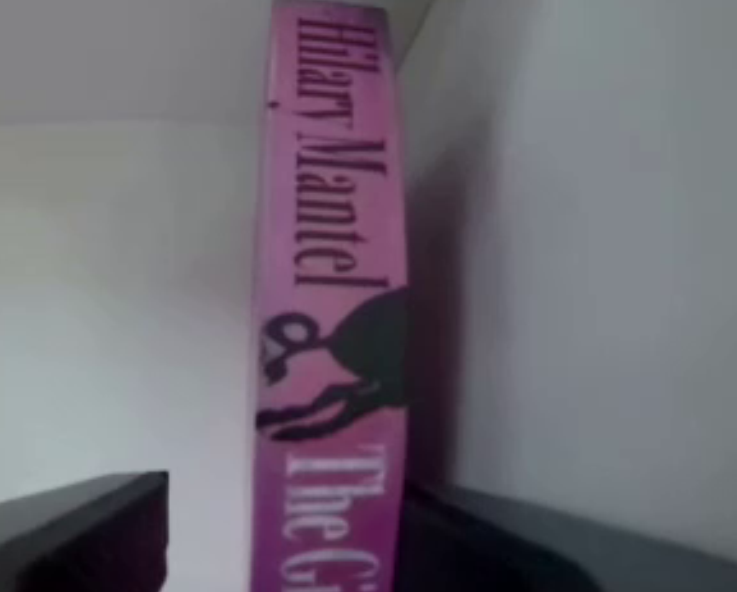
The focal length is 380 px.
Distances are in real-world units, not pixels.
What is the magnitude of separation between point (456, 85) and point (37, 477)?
308 mm

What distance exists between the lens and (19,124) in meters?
0.20

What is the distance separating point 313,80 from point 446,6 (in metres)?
0.09

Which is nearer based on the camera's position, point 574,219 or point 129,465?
point 574,219

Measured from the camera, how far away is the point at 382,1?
150 mm

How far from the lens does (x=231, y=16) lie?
151 mm

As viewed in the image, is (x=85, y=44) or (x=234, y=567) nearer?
(x=85, y=44)

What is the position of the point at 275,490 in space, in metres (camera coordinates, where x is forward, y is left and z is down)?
(0.079, 0.019, 0.044)

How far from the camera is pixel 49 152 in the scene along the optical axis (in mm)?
200

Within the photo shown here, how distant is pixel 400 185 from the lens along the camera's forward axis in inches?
3.74

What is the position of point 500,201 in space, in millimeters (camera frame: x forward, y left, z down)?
(100, -35, -24)

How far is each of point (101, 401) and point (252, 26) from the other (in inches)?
8.98

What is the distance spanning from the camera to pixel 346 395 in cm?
7.6

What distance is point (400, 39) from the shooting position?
171mm

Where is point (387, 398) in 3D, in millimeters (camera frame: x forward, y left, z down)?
(76, -4, 20)

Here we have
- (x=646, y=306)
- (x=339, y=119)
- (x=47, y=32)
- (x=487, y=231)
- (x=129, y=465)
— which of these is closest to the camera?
(x=646, y=306)

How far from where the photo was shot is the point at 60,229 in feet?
0.65

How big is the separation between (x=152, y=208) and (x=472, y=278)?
202 mm

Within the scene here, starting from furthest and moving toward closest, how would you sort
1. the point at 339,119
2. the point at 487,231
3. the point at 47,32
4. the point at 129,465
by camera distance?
the point at 129,465 → the point at 47,32 → the point at 487,231 → the point at 339,119

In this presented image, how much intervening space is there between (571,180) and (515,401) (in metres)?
0.05

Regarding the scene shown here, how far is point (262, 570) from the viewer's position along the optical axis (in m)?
0.07

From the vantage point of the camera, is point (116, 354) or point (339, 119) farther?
point (116, 354)

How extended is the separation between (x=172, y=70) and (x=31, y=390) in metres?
0.22
